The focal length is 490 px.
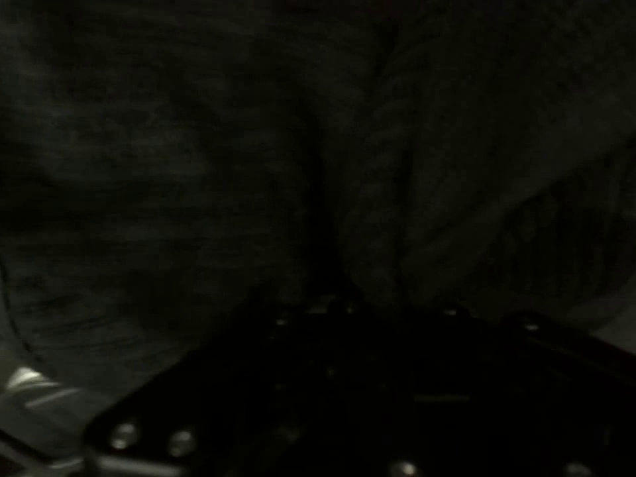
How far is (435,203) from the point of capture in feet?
0.416

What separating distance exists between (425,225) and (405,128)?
0.026 m

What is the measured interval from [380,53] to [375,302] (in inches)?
2.68

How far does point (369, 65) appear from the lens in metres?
0.135

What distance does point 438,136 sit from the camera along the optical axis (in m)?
0.127

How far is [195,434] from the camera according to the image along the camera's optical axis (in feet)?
0.276

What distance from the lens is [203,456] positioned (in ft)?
0.275

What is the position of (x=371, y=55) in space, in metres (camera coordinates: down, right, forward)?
(-0.050, 0.014, 0.134)

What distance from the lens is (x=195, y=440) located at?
8.4 centimetres

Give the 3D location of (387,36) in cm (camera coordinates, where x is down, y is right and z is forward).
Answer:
(-5.6, 1.9, 13.6)

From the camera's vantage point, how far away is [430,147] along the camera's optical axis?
127 millimetres

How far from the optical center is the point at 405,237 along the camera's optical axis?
0.420ft

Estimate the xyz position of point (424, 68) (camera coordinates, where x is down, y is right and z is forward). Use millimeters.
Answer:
(-45, 28, 130)

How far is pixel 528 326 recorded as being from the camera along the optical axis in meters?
0.122
